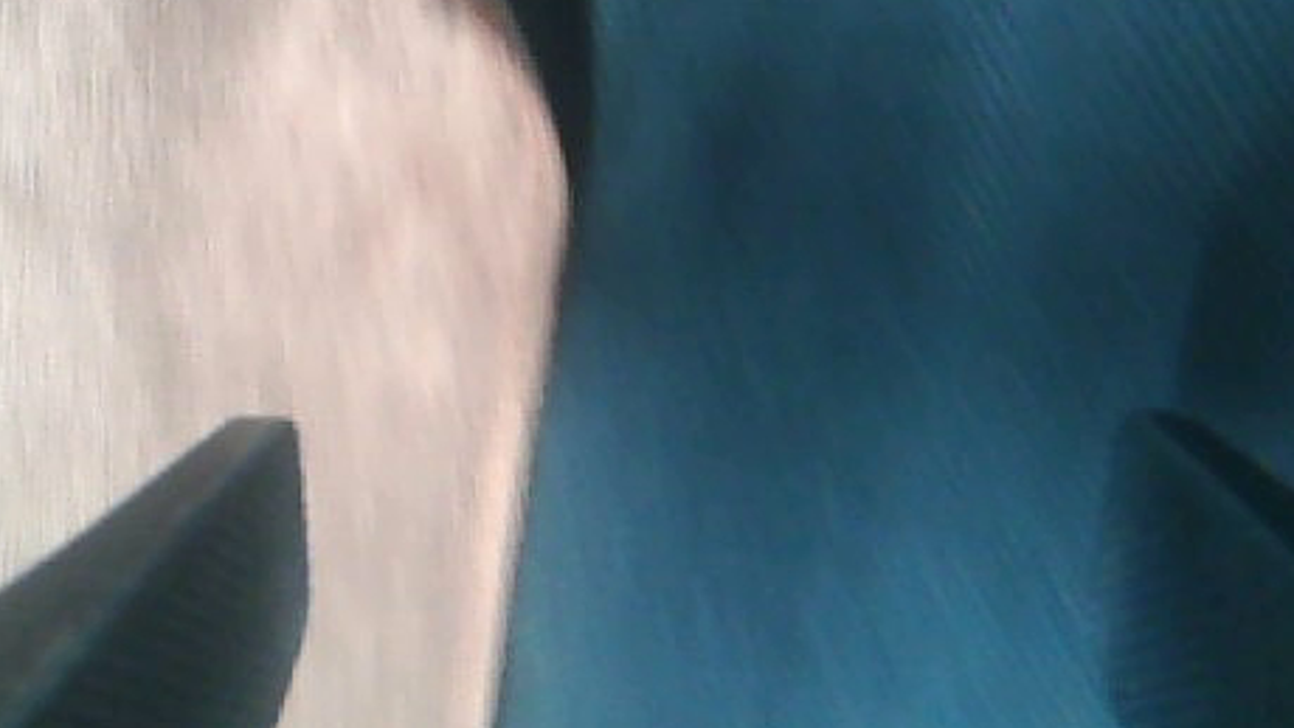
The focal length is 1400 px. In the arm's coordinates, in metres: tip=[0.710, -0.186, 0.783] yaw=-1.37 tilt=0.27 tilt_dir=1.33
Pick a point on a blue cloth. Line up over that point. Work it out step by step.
Blue cloth: pixel (1126, 63)
Going straight down, the gripper lands at: (765, 377)
Gap right in the image ~ 0.034 m
Gap up in the image ~ 0.036 m
Image right, in the arm's axes = (cos(yaw), sin(yaw)) = (cos(-1.37), sin(-1.37)) = (0.199, -0.980)
Image up, in the arm's axes = (-sin(yaw), cos(yaw)) = (0.980, 0.199)
Move = gap right * image right + gap up * image up = 0.034 * (0.199, -0.980) + 0.036 * (0.980, 0.199) = (0.042, -0.026) m
New position = tip + move = (0.710, -0.186) + (0.042, -0.026) = (0.752, -0.212) m
Length of the move = sqrt(0.042**2 + (-0.026)**2) = 0.049 m
Lined up before the move (within 0.02 m)? 0.049 >= 0.02, so no
